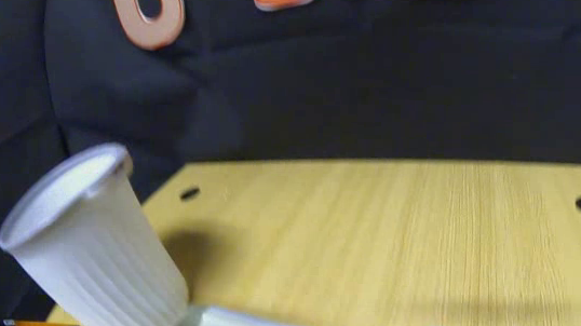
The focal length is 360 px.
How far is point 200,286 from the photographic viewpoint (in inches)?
17.23

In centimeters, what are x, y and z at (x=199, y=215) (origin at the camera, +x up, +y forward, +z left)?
(-9.3, 58.1, 16.2)

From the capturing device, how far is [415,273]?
35.5cm

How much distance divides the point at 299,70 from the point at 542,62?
31.6cm

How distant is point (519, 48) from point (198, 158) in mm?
610

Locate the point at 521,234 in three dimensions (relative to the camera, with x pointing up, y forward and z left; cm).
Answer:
(-9.9, 34.8, -28.0)

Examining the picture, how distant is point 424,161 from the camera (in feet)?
1.703

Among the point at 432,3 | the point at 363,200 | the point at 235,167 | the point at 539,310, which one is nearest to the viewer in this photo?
the point at 539,310

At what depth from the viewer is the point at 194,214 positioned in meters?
0.589

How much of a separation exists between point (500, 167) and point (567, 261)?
0.697 feet

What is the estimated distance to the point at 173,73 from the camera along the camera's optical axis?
569mm

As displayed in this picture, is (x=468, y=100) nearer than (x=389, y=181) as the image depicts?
Yes

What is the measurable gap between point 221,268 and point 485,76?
1.462 ft

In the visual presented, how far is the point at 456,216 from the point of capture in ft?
1.337

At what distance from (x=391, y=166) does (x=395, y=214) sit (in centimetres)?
11.9

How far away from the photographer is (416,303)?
1.053ft

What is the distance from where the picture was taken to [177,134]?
0.682 metres

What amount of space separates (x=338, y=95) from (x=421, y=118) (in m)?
0.122

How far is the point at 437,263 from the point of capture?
1.167 ft

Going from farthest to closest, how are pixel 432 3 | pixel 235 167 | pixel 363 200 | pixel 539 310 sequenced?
pixel 235 167 → pixel 363 200 → pixel 432 3 → pixel 539 310

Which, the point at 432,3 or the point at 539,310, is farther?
the point at 432,3

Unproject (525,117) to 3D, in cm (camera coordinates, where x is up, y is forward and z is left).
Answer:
(7.9, 37.2, -29.6)

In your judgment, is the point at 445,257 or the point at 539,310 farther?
the point at 445,257
